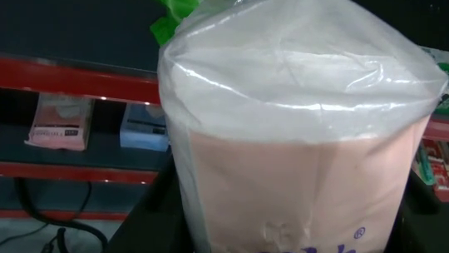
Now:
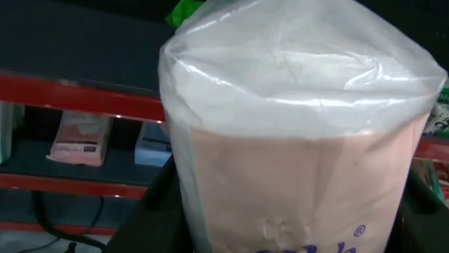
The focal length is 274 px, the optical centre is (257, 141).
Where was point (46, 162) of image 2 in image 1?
[24, 147]
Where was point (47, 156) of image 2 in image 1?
[26, 141]
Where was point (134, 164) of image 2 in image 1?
[120, 147]
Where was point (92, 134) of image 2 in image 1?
[73, 117]
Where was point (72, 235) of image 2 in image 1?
[61, 220]
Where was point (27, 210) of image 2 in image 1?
[10, 196]
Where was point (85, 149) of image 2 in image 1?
[66, 133]
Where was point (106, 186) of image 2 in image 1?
[92, 171]
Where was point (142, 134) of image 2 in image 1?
[127, 116]
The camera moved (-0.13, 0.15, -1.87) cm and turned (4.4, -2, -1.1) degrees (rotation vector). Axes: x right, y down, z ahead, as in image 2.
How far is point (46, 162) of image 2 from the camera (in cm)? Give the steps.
Match in image 1: (24, 147)
Lens distortion: small
Corrected for the turn = (24, 147) rotated by (-4.4, 2, 1.1) degrees = (39, 163)
Parallax in x = 39 - 46 = -7 px, too small to triangulate
Depth ≈ 68.8 cm
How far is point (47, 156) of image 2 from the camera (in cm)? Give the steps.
Match in image 1: (26, 141)
Lens distortion: small
Corrected for the turn = (26, 141) rotated by (-4.4, 2, 1.1) degrees = (41, 158)
Parallax in x = 41 - 47 = -6 px, too small to triangulate
Depth ≈ 68.9 cm
